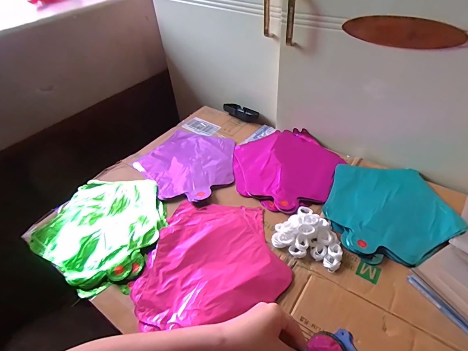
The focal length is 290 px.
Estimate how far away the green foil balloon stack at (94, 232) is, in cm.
55.8
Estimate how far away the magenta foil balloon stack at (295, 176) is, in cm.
66.2
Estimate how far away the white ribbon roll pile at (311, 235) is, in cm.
51.0
